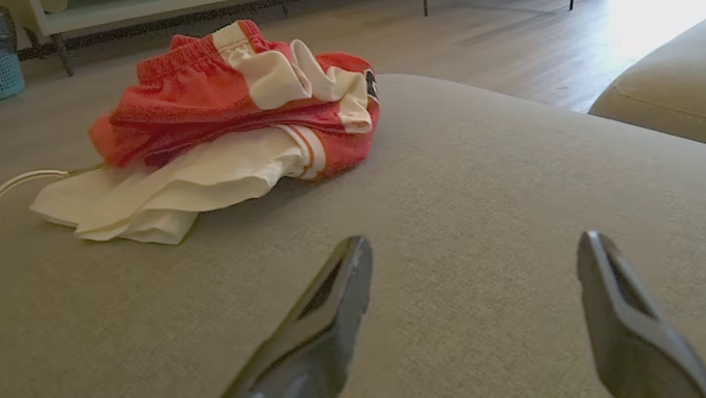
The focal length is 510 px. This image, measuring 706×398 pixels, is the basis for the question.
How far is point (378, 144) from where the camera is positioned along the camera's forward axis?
16.09 inches

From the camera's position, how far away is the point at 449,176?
349mm

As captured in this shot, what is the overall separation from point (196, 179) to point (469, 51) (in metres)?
1.76

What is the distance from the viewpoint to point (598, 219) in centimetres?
28.1

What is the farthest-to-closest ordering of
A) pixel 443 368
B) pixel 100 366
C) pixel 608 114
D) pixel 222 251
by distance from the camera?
pixel 608 114 → pixel 222 251 → pixel 100 366 → pixel 443 368

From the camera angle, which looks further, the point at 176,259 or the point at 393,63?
the point at 393,63

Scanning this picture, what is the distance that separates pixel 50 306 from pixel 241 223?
0.11 metres

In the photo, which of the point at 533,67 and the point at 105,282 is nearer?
the point at 105,282

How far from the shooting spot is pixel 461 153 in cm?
37.9

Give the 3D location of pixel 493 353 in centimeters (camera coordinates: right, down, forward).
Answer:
(6.1, 6.9, 21.8)

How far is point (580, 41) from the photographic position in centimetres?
193.6

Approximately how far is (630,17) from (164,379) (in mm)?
2565

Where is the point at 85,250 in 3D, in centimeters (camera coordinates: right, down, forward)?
(-16.1, 3.2, 35.3)

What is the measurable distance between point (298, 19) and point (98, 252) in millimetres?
2329

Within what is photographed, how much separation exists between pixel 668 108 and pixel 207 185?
0.51 m

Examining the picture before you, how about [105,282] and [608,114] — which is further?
[608,114]

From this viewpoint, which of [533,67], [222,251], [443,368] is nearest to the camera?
[443,368]

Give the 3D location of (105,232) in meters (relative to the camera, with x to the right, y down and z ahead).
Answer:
(-0.152, 0.021, 0.357)

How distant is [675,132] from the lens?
1.752 feet

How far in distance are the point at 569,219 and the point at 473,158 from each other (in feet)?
0.34

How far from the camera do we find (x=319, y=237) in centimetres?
31.3

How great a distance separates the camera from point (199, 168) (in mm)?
343

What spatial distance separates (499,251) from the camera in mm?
272
